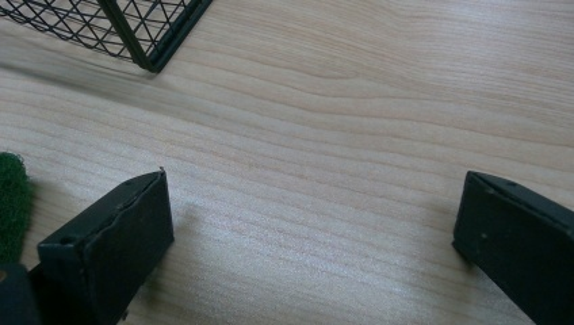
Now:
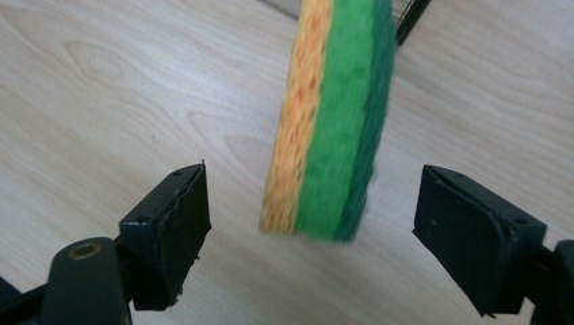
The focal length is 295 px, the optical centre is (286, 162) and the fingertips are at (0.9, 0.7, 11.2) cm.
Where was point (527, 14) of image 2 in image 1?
[324, 10]
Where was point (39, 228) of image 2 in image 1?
out of view
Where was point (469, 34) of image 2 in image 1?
[254, 43]
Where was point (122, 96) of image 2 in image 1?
out of view
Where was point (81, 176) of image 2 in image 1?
out of view
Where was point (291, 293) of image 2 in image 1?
out of view
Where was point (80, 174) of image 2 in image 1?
out of view
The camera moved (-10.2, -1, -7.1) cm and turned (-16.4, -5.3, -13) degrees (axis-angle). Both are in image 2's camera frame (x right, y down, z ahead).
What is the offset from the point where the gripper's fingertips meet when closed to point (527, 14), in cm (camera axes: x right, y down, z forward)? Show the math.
Same point in image 1: (324, 10)
Lens distortion: small
Without the rotation = (324, 10) rotated by (16.4, 5.3, 13) degrees = (417, -104)
Shift in y = -104 - 14 = -118 px
Pixels from centre = -104 - 162 = -266 px
Depth = (focal length * move down - pixels from centre * move ahead) / shift = (295 * (-1) - (-266) * (-7.1)) / (-118) = (-295 - 1888.6) / (-118) = -2183.6 / (-118) = 18.5 cm
Right of the camera = (x - centre x) * depth / focal length = (527 - 286) * 18.5 / 295 = 15.1 cm
Down from the camera = (y - centre y) * depth / focal length = (14 - 162) * 18.5 / 295 = -9.3 cm
Offset = (right, down, depth) - fingertips = (15.1, -9.3, 18.5) - (0.9, 0.7, 11.2) = (14.2, -10.0, 7.3) cm
Would the fingertips close on that exact spot? no
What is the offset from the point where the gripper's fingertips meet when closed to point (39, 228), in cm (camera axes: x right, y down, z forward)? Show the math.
Same point in image 1: out of view, so can't triangulate
Depth by eye: about 16.9 cm
Right of the camera: about -14.3 cm
Down from the camera: about 3.8 cm
Offset = (right, down, depth) - fingertips = (-14.3, 3.8, 16.9) - (0.9, 0.7, 11.2) = (-15.2, 3.1, 5.7) cm
Would the fingertips close on that exact spot? no
